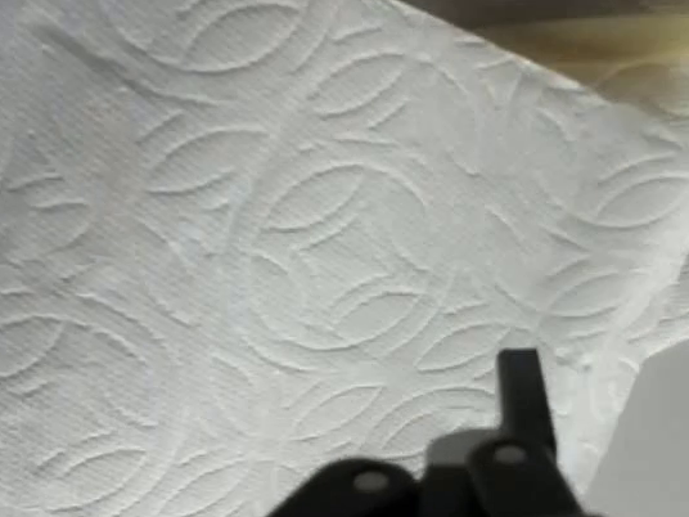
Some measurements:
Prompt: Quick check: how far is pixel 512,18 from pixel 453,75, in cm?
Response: About 2.0 centimeters, straight-line.

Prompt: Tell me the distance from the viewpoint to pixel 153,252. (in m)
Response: It's 0.222 meters away.

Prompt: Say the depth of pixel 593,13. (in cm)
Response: It's roughly 22.9 centimeters from the lens.

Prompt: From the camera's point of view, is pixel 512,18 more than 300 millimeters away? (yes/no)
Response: No.

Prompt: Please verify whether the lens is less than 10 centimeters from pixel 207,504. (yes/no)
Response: No.

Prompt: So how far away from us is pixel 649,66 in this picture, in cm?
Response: About 23.6 centimeters.

